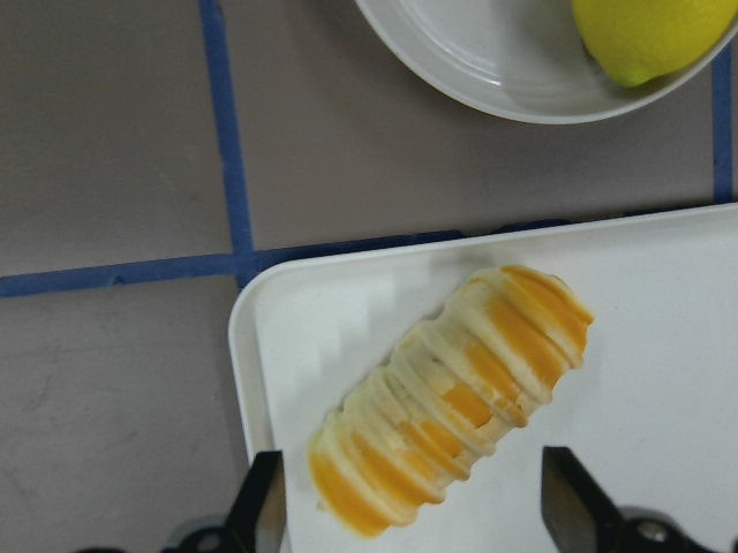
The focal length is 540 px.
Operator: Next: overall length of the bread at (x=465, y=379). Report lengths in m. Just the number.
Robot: 0.142
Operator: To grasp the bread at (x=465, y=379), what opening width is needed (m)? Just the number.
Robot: 0.062
